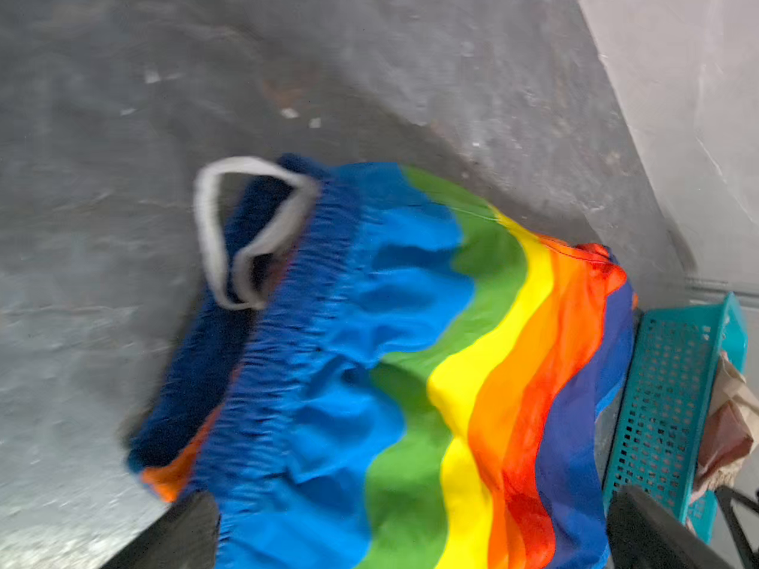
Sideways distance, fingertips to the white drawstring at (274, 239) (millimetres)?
59 to the left

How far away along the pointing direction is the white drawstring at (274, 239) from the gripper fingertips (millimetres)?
104

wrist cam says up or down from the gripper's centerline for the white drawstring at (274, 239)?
up

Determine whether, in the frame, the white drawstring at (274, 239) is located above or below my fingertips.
above

